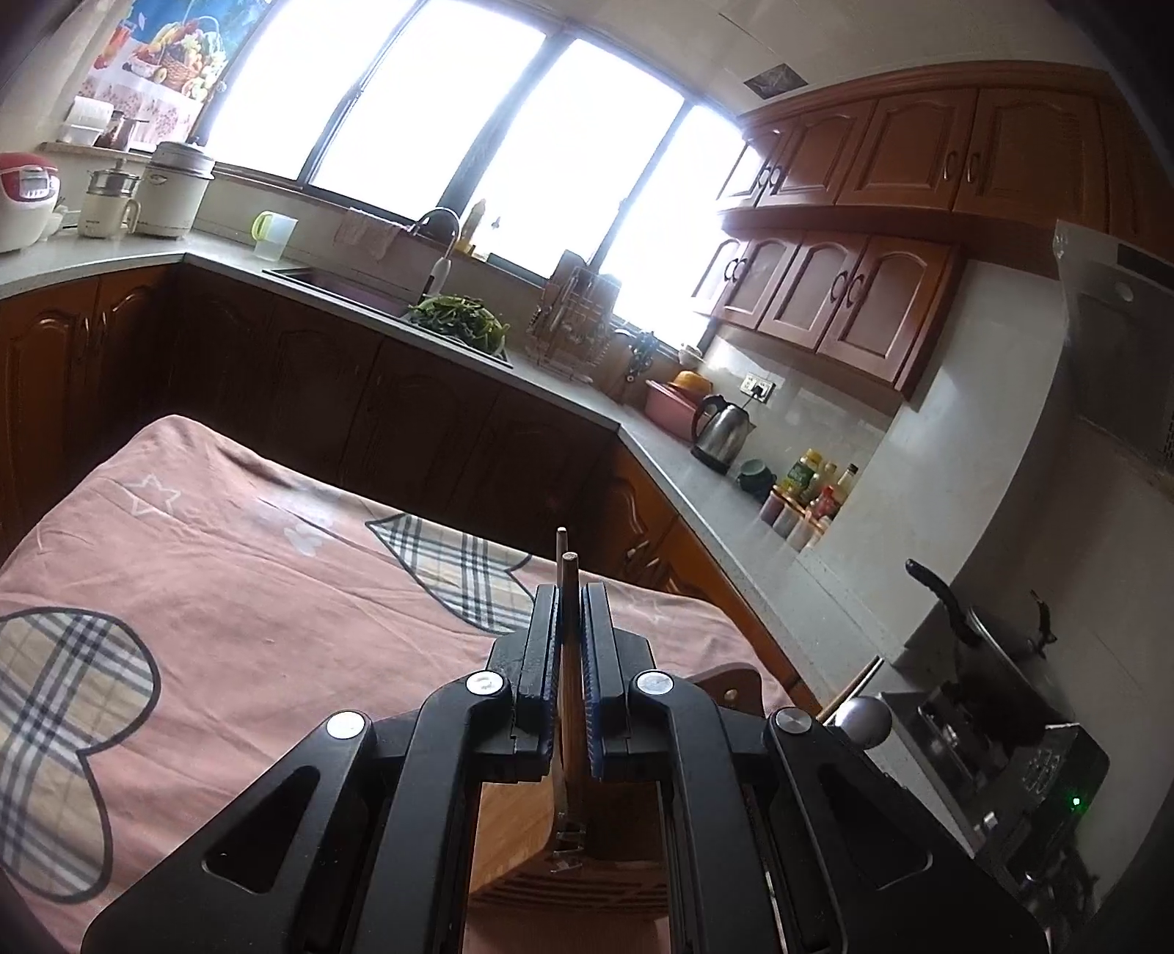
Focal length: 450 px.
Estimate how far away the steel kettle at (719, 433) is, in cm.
152.7
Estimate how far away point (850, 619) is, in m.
0.763
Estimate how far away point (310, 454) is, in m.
1.172
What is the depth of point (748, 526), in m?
1.004
